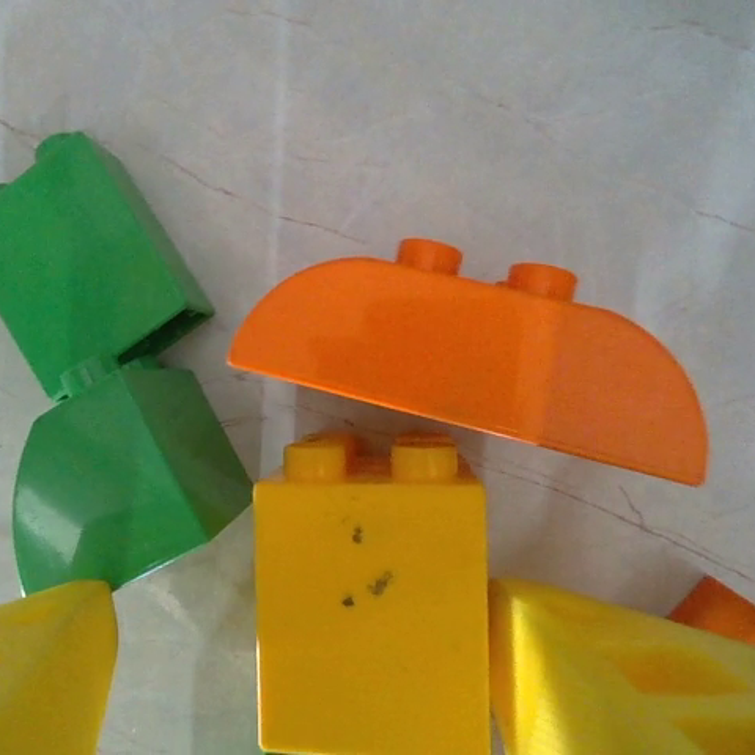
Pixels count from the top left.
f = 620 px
Prompt: Which side of the orange arched plastic brick at (467, 370) are the gripper jaws on in the image, right or left?
Response: Left.

Prompt: To be placed on the orange arched plastic brick at (467, 370), does the yellow square plastic brick at (370, 606) have to go down or up in the frame?
Response: Up.

